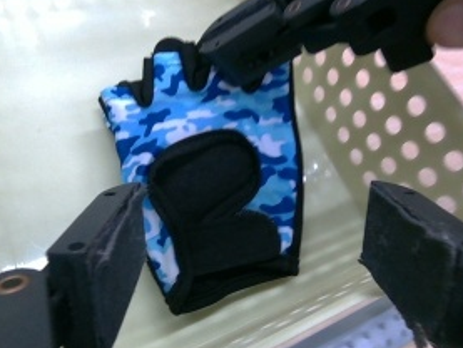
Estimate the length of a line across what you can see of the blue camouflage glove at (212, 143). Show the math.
Physical span ≈ 12.1 cm
Opposite edges: (182, 41), (254, 284)
Span in pixels = sqrt((254 - 182)^2 + (284 - 41)^2) = 253 px
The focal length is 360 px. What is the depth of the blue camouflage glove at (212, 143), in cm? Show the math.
Distance = focal length * physical span / span in pixels = 360 * 12.1 / 253 = 17.2 cm
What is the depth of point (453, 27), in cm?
12.0
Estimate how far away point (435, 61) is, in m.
0.300
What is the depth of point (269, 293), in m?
0.182
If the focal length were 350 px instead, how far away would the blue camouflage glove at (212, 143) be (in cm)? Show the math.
Distance = focal length * physical span / span in pixels = 350 * 12.1 / 253 = 16.7 cm
